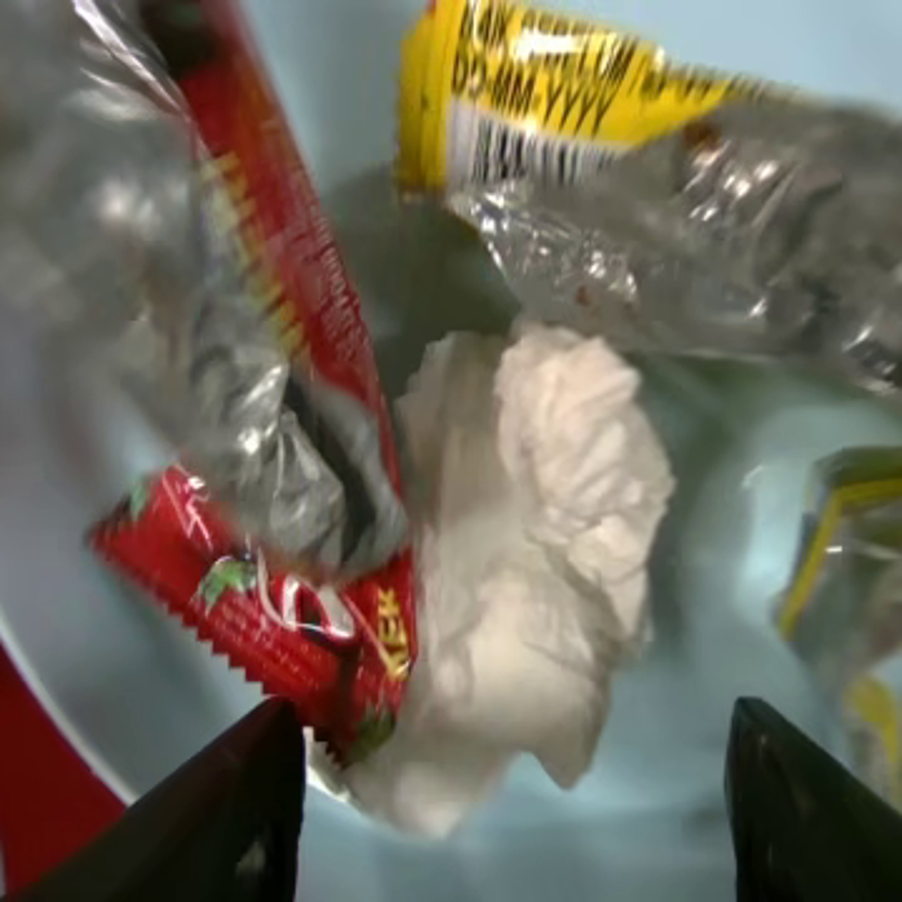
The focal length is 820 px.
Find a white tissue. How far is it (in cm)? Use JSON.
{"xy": [539, 467], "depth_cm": 9.3}
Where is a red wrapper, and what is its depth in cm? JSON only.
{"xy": [316, 640], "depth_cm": 9.1}
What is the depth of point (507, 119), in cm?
7.7
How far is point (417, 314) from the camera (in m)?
0.12
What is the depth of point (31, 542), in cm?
10.6
